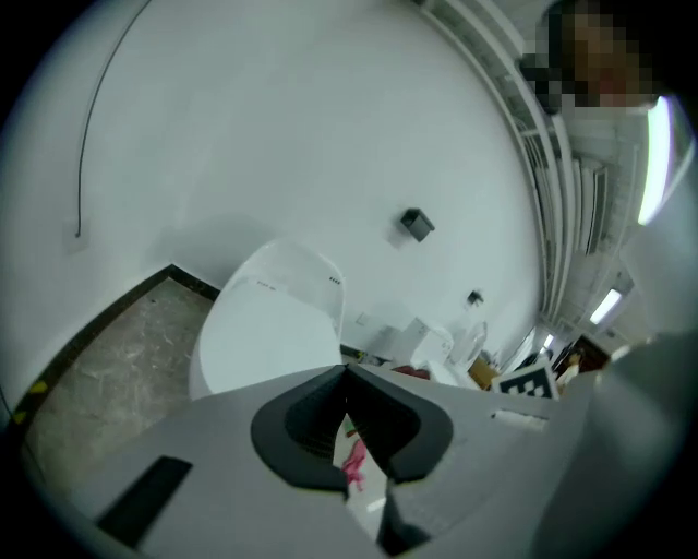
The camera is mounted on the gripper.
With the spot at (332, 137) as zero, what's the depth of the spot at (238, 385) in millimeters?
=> -443
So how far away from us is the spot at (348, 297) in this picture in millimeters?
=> 1048
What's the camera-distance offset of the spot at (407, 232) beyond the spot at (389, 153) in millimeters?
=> 217
